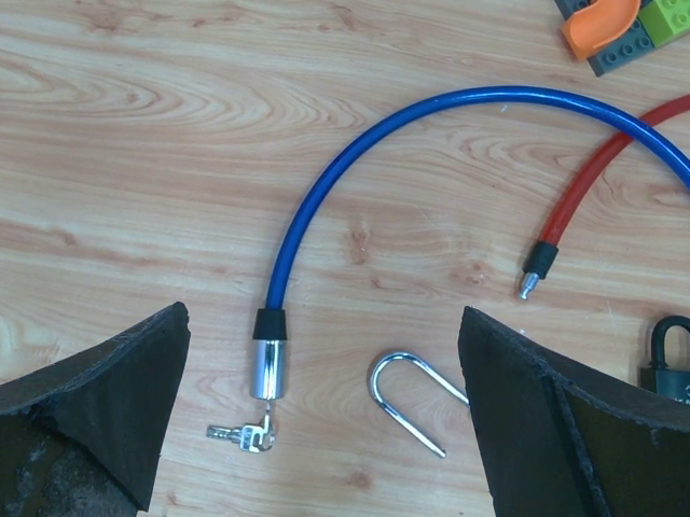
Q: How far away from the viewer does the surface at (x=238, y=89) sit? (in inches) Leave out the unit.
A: 13.9
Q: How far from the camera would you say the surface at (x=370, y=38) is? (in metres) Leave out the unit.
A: 0.368
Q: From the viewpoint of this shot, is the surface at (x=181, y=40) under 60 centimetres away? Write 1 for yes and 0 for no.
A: 1
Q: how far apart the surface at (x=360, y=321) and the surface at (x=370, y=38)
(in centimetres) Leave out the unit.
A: 22.2
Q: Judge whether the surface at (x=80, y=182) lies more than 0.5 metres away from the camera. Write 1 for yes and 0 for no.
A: 0
